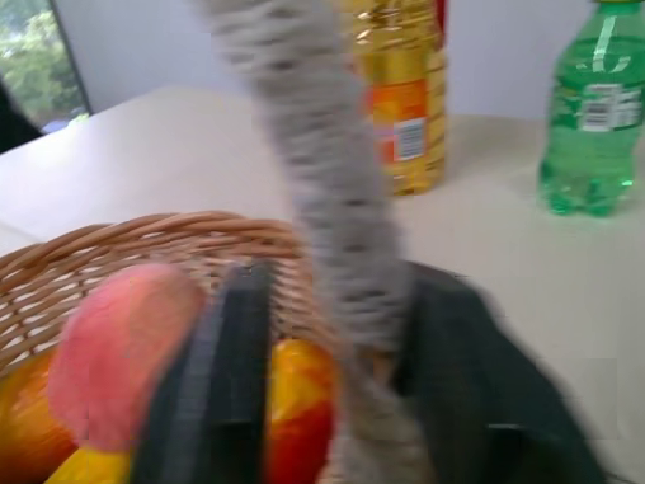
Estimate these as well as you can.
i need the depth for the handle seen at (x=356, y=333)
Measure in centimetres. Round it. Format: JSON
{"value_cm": 8}
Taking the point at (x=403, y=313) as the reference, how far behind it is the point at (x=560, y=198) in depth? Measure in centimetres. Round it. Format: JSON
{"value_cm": 31}
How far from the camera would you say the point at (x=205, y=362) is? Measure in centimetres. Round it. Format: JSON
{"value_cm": 6}
